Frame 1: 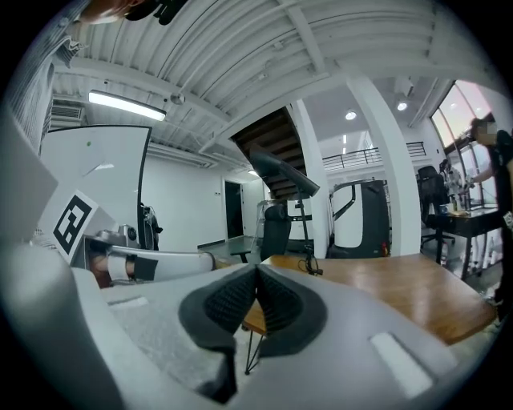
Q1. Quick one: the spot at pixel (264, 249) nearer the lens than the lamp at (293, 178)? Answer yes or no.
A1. No

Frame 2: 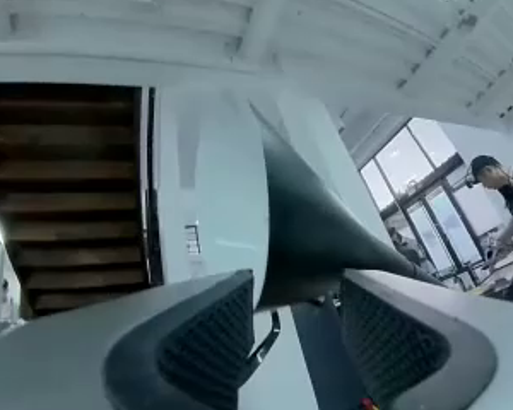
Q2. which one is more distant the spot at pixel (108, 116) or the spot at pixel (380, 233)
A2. The spot at pixel (108, 116)

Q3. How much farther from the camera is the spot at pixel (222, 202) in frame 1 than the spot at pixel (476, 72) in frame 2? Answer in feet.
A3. 5 feet

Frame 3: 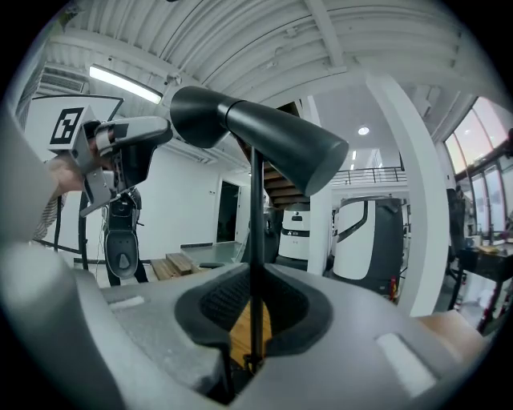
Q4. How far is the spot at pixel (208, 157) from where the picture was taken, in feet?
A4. 9 feet

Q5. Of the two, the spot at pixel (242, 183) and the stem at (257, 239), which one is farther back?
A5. The spot at pixel (242, 183)

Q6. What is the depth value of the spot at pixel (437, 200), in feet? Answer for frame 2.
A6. 17 feet

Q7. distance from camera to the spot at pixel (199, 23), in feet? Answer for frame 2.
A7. 5 feet

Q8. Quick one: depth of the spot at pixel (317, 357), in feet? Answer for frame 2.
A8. 4 feet

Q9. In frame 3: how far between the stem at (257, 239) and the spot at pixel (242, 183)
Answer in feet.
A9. 14 feet

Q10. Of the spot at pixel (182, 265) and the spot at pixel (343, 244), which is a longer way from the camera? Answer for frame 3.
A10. The spot at pixel (182, 265)

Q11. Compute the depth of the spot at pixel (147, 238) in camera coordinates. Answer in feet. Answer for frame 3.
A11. 7 feet

